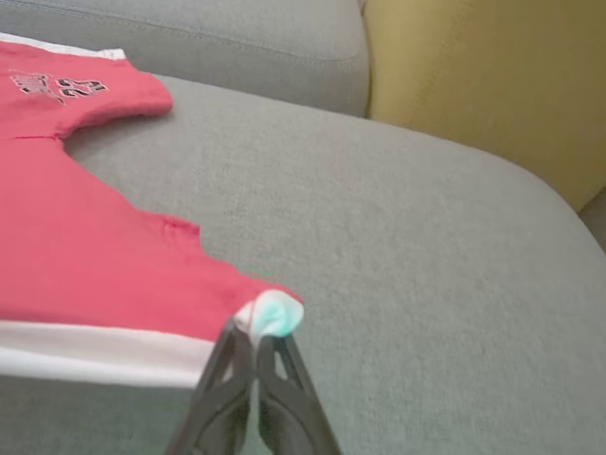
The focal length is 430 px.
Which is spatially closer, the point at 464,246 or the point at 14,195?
the point at 14,195

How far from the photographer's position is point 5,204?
17.8 centimetres

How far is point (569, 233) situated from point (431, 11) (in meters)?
0.280

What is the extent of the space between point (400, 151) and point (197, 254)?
0.226 m

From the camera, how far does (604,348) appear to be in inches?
10.72

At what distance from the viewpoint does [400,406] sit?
0.193m

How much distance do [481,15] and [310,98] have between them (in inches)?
7.81

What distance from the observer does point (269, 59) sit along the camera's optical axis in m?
0.545

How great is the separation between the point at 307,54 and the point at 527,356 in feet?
1.445

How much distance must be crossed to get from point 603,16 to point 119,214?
18.98 inches

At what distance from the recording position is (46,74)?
11.49 inches

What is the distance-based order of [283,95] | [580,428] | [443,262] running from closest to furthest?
1. [580,428]
2. [443,262]
3. [283,95]

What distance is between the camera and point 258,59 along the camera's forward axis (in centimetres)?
54.1

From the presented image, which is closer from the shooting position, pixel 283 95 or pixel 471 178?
pixel 471 178

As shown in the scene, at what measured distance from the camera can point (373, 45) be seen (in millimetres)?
653

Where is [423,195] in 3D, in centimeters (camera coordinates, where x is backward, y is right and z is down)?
(-32.6, 8.5, -2.1)

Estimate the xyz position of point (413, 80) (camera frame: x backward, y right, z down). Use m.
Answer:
(-0.535, 0.124, -0.165)

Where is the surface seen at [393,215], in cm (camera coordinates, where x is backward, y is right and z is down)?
(-29.4, 5.9, -0.7)

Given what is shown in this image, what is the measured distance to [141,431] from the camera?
15.0cm

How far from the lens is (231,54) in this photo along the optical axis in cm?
53.4

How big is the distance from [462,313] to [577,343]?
79mm

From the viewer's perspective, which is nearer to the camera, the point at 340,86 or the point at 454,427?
the point at 454,427

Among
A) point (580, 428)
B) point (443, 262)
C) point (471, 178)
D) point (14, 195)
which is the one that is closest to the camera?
point (14, 195)
